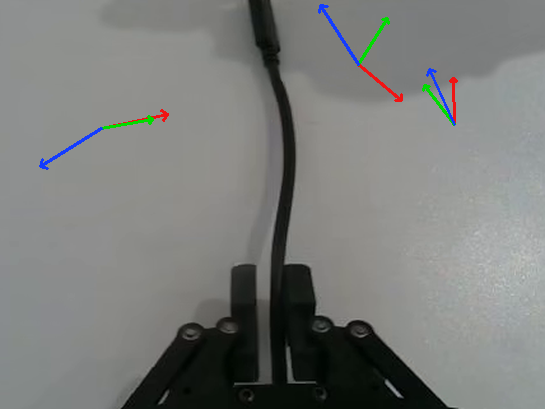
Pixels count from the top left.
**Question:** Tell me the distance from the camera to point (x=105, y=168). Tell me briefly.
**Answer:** Roughly 19.7 centimeters.

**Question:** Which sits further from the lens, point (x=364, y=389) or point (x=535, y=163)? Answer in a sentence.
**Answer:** Point (x=535, y=163) is the farther one.

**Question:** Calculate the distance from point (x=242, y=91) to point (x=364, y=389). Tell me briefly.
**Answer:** Just about 13.0 centimeters.

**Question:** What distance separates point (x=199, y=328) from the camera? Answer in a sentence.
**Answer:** I'd estimate 14.9 centimeters.

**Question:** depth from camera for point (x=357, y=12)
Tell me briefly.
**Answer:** Roughly 22.6 centimeters.

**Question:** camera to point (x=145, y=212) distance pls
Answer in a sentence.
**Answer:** That's 19.0 centimeters.

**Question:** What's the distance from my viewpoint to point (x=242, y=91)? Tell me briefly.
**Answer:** Estimated at 21.1 centimeters.

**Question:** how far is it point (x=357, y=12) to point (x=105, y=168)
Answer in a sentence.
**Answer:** I get 12.7 centimeters.

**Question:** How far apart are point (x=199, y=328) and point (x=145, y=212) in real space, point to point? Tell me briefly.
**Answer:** 6.0 centimeters or so.

